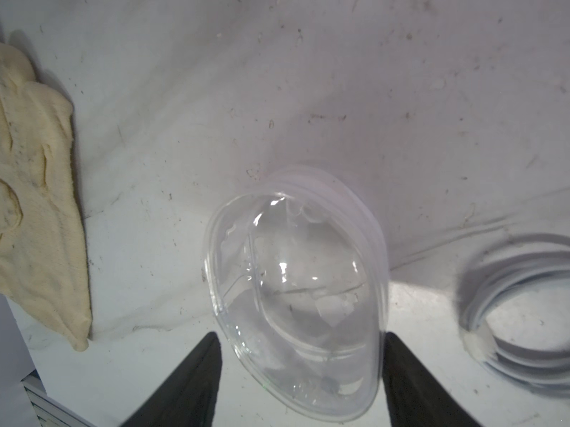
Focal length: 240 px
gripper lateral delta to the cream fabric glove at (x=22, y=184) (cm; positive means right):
-21.5
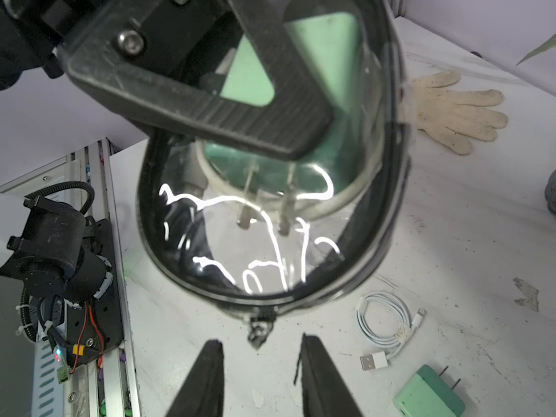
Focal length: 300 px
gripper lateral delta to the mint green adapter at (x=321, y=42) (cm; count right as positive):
1.7
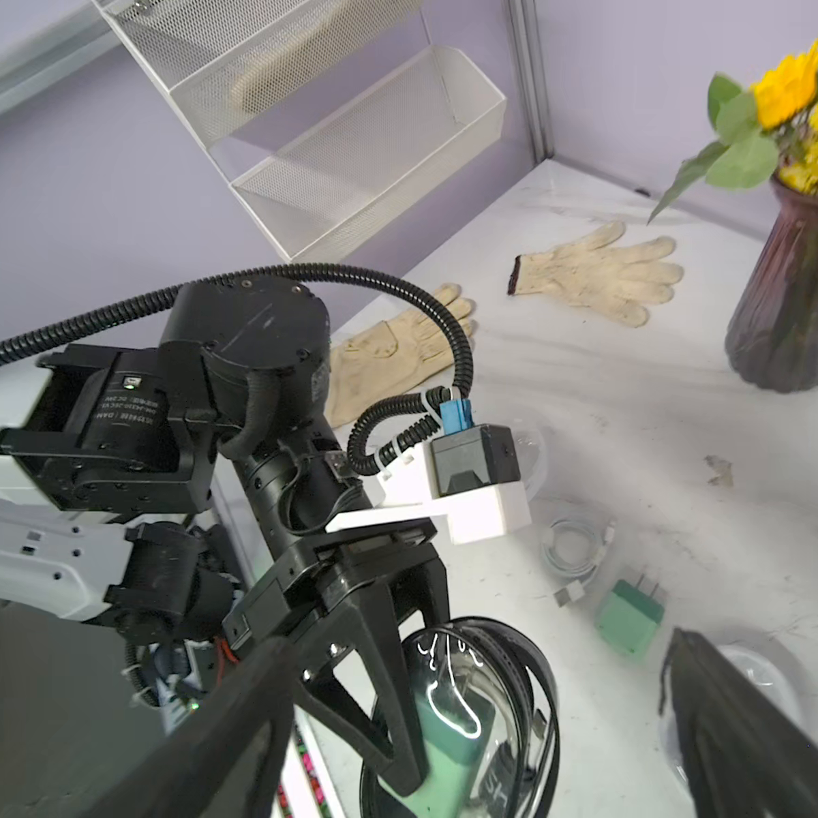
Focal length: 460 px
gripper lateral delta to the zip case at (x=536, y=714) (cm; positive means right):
2.6
